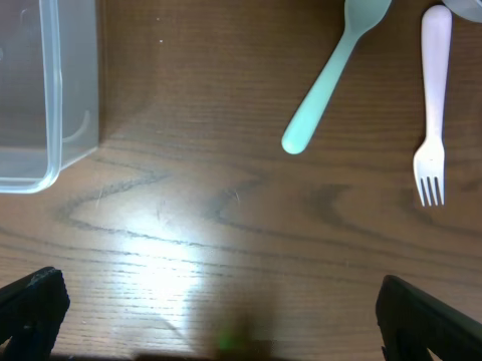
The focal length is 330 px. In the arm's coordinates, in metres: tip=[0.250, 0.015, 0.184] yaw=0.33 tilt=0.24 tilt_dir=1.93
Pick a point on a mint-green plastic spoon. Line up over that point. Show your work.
Mint-green plastic spoon: at (366, 20)
Where the gripper would land: (219, 176)
Error right in the picture ≈ 0.112 m
Error up in the picture ≈ 0.127 m
Picture right, in the arm's axes = (cos(yaw), sin(yaw)) = (cos(0.33), sin(0.33)) = (0.946, 0.324)
Picture up, in the arm's axes = (-sin(yaw), cos(yaw)) = (-0.324, 0.946)
Move = error right * picture right + error up * picture up = 0.112 * (0.946, 0.324) + 0.127 * (-0.324, 0.946) = (0.065, 0.156) m
New position = tip + move = (0.250, 0.015) + (0.065, 0.156) = (0.315, 0.171) m
Distance to move = sqrt(0.065^2 + 0.156^2) = 0.169 m
Lined up before the move (within 0.02 m)? 0.169 >= 0.02, so no
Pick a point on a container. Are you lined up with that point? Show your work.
Container: at (0, 108)
Where the gripper would land: (219, 176)
Error right in the picture ≈ -0.190 m
Error up in the picture ≈ 0.059 m
Picture right, in the arm's axes = (cos(yaw), sin(yaw)) = (cos(0.33), sin(0.33)) = (0.946, 0.324)
Picture up, in the arm's axes = (-sin(yaw), cos(yaw)) = (-0.324, 0.946)
Move = error right * picture right + error up * picture up = -0.190 * (0.946, 0.324) + 0.059 * (-0.324, 0.946) = (-0.199, -0.006) m
New position = tip + move = (0.250, 0.015) + (-0.199, -0.006) = (0.051, 0.009) m
Distance to move = sqrt((-0.199)^2 + (-0.006)^2) = 0.199 m
Lined up (within 0.02 m)? 0.199 >= 0.02, so no
